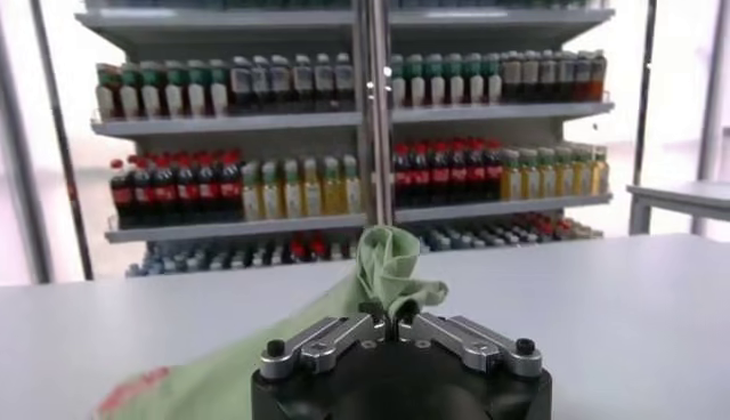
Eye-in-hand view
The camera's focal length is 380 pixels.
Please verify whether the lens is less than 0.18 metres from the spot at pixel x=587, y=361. no
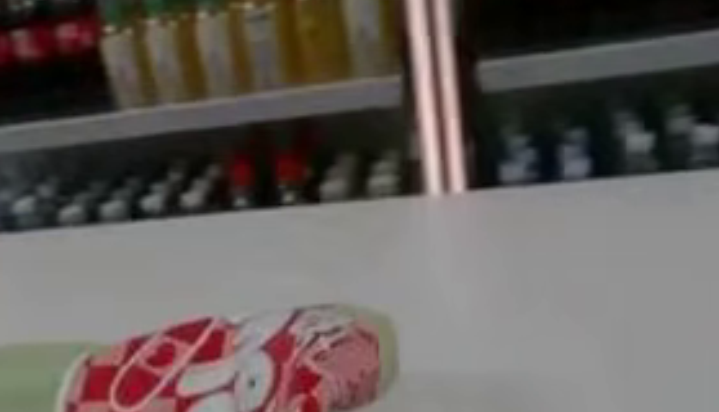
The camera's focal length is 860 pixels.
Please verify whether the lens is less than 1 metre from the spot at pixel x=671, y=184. yes
